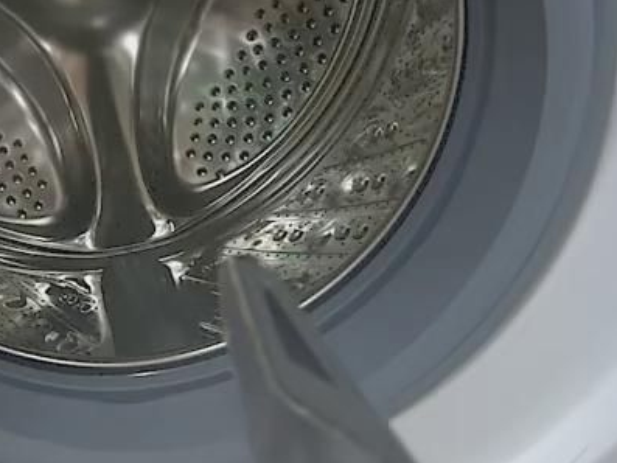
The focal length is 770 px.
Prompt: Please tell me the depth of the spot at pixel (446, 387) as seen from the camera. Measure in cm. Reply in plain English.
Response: The camera sees the spot at pixel (446, 387) at a depth of 38.3 centimetres.

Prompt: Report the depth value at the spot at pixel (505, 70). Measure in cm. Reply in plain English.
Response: In camera coordinates, the spot at pixel (505, 70) has a depth of 34.0 centimetres.

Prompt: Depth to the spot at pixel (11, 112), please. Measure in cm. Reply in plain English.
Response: The spot at pixel (11, 112) sits 63.9 centimetres from the camera.

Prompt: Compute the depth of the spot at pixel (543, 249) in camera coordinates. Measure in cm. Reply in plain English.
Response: The spot at pixel (543, 249) appears at a camera distance of 35.4 centimetres.

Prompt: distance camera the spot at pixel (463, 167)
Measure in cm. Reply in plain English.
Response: The camera is separated from the spot at pixel (463, 167) by 37.6 centimetres.

